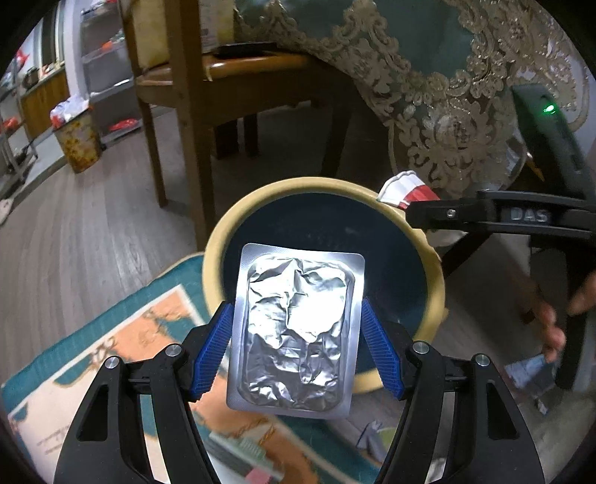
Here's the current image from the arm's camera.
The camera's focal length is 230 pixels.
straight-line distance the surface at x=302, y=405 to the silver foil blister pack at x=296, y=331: 4.3 centimetres.
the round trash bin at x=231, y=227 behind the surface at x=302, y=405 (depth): 14.0 centimetres.
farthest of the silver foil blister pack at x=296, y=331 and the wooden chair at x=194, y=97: The wooden chair.
